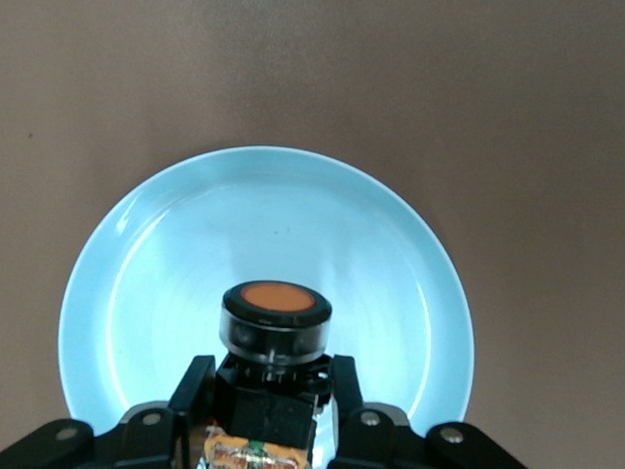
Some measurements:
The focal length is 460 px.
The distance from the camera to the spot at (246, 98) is 21.5 cm.
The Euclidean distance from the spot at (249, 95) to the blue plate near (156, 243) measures 8.2 cm.
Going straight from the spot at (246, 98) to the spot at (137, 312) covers 11.4 cm.
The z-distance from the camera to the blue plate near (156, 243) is 21.4 cm.
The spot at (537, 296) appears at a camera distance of 22.1 cm.
